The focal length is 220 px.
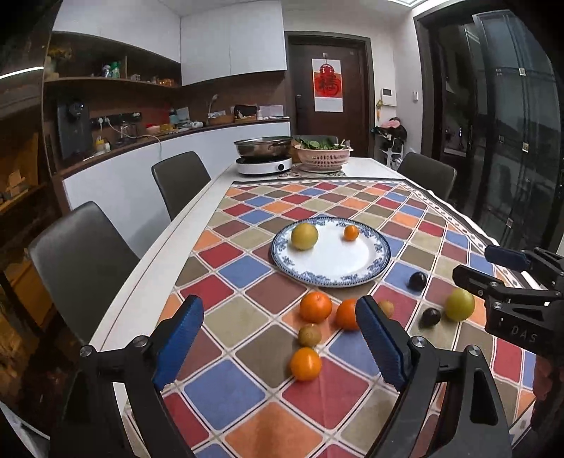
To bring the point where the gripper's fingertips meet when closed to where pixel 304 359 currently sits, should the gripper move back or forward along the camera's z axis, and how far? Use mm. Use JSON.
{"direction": "forward", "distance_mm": 59}

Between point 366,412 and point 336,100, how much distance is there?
264.6 cm

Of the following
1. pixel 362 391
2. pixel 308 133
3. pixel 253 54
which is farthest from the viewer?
pixel 308 133

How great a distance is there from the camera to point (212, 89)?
1801 mm

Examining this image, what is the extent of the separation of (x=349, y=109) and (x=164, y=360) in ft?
8.83

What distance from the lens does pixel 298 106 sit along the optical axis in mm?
2099

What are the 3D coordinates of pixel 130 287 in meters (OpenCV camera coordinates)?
(-0.275, 0.089, 0.324)

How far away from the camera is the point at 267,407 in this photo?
0.17 metres

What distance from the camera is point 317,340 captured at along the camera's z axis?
22.1 centimetres

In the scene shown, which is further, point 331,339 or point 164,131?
point 164,131

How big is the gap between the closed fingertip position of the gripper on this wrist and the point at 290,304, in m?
0.17

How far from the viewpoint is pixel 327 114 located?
2140 millimetres

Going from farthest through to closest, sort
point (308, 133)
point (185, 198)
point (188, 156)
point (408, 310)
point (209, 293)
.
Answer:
point (308, 133) → point (188, 156) → point (185, 198) → point (209, 293) → point (408, 310)

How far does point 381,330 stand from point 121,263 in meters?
0.84

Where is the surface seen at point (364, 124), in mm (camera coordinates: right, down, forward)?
(997, -1359, 2156)

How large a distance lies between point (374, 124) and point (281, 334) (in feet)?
8.20

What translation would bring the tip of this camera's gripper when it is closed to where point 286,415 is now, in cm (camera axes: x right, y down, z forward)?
(0.7, 13.6, 2.9)

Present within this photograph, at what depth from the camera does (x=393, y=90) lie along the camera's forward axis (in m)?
1.76

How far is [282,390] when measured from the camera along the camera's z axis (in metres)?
0.18

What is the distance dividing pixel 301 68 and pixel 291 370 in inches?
104.42

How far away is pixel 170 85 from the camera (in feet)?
4.89

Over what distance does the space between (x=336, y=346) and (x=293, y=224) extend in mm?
286

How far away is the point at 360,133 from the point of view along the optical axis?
2.23 metres

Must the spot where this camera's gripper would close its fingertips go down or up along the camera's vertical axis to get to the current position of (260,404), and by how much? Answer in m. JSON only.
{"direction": "down", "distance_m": 0.131}

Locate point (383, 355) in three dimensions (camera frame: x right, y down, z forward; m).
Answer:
(0.043, 0.048, 0.073)
